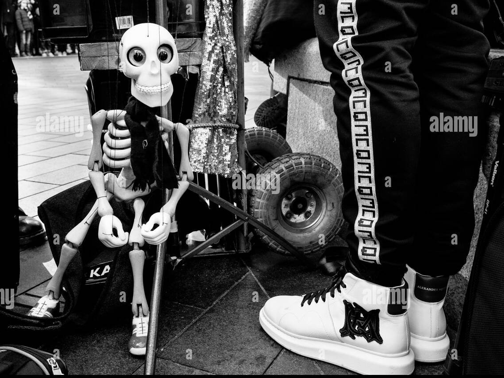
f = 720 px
Depth reading at the black boot? (in metres)
2.06 metres
teleop here, will the black fur scarf fit between the pads at 0.03 metres open? Return a boolean.
false
What's your best estimate of how long the white high-top sneaker at (345, 326) is? (in metres)
0.31 metres
